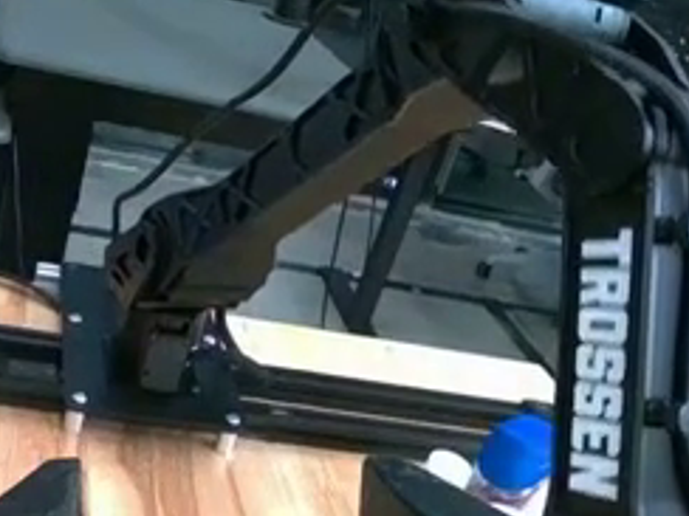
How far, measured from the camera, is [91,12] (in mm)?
1079

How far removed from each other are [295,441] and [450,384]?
0.20m

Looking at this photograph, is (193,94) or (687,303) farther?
(193,94)

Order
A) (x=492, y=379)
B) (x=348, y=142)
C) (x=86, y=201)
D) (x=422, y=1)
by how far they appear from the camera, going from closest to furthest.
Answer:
(x=422, y=1) → (x=348, y=142) → (x=492, y=379) → (x=86, y=201)

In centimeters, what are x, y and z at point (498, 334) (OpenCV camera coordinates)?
(46.7, 24.7, 305.5)

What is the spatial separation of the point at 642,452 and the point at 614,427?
0.042ft

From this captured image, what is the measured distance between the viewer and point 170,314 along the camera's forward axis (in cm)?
59.0

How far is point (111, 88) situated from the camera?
0.89 meters

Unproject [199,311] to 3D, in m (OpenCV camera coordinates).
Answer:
(-0.096, 0.035, 0.598)

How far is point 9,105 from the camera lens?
2.907 feet

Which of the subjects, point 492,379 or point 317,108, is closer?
point 317,108

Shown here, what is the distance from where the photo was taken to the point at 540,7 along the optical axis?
15.15 inches

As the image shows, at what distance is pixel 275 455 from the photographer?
2.059ft

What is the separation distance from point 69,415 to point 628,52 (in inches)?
14.71

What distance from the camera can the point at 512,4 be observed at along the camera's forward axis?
0.38 meters

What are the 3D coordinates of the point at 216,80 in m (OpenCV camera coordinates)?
(-0.139, -0.188, 0.981)

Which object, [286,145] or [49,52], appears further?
[49,52]

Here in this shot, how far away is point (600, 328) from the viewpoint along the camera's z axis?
366 mm

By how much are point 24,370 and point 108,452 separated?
0.274ft

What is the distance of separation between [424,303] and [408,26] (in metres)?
2.67

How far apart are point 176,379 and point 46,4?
2.083 ft

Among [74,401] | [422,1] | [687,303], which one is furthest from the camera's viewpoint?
[74,401]

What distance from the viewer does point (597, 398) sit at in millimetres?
364
